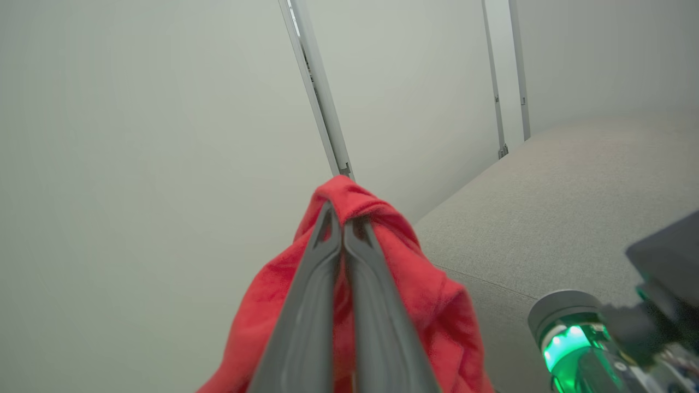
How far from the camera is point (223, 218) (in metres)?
0.614

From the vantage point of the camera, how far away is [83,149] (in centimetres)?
45.2

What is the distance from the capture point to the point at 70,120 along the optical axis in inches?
17.23

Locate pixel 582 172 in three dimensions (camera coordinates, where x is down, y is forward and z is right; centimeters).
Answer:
(-4.0, 61.2, 55.0)

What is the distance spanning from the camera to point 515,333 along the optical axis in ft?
1.304

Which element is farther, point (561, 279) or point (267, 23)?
point (267, 23)

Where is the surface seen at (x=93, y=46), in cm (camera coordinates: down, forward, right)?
(-25.6, 44.8, -45.8)

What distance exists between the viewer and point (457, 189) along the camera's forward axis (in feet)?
4.036

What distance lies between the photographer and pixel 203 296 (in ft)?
1.955

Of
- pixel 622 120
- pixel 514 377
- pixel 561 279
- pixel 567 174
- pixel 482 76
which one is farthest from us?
pixel 482 76

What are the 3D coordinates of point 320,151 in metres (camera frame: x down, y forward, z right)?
(-0.109, 0.771, -0.085)

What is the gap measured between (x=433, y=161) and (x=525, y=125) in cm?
57.0

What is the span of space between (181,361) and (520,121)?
62.32 inches

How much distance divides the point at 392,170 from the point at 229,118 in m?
0.563

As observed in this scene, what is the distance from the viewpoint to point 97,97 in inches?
18.08

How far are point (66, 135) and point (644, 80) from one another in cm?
163.5

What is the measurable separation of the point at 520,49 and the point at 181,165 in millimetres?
1391

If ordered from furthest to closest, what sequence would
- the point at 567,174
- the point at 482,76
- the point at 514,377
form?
the point at 482,76 → the point at 567,174 → the point at 514,377

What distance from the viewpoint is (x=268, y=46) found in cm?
65.1

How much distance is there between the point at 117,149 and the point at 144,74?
15.4cm

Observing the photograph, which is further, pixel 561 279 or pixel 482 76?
pixel 482 76

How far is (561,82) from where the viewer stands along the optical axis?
1.093 m

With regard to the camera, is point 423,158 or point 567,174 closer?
point 567,174
